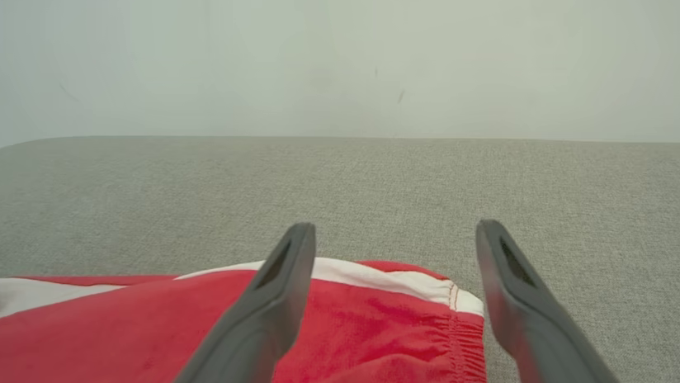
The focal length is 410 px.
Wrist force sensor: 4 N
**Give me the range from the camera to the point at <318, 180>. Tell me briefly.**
It's roughly 35.7 cm from the lens.

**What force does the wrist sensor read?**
The wrist force sensor reads 4 N.

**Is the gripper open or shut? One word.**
Open

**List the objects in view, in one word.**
Garment

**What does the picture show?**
A red and white piece of clothing lies on a grey textured surface in front of a pale wall, with two grey gripper fingers reaching toward it.

